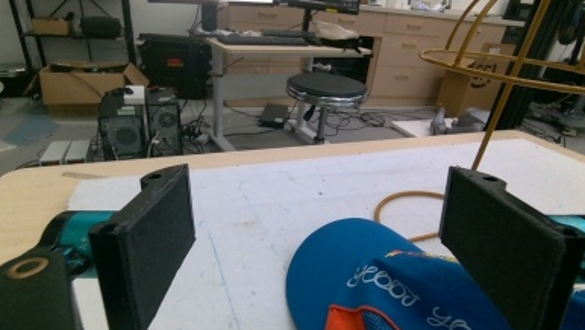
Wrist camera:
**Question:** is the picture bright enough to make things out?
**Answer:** yes, the room is lit well enough to see things clearly, though the background is a bit soft.

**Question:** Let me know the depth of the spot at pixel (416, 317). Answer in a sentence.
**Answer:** The distance from the camera to the spot at pixel (416, 317) is 0.193 m.

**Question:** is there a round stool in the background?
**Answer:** yes, there's a round stool with a dark seat and a shiny metal rim.

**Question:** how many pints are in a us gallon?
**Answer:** 8 pints

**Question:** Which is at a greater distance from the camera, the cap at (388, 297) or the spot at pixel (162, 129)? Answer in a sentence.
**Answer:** Between the cap at (388, 297) and the spot at pixel (162, 129), the more distant from the lens is the spot at pixel (162, 129).

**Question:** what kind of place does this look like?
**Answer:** it looks like a cluttered lab or workshop with desks, drawers, boxes and cables around.

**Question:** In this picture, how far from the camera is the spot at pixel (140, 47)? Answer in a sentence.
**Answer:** Seen from the camera, the spot at pixel (140, 47) lies at a depth of 2.524 m.

